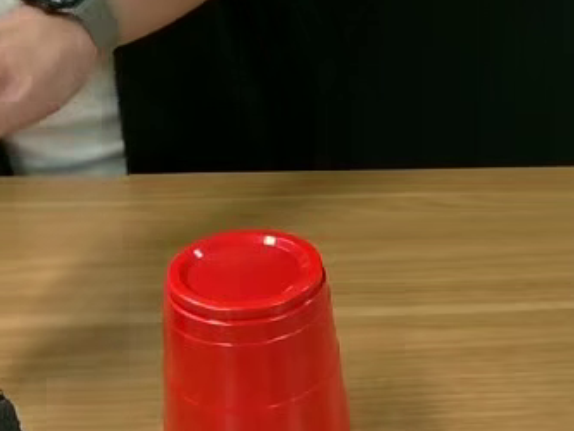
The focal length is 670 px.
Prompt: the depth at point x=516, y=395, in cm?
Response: About 36.0 centimeters.

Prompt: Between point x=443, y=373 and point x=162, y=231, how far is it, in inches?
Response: About 10.4 inches.

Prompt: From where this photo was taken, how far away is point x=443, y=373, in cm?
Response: About 37.9 centimeters.

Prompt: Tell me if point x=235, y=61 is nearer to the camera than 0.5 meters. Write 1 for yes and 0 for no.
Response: 0

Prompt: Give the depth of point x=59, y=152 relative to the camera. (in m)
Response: About 0.681 meters.

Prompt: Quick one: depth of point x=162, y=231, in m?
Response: About 0.549 meters.

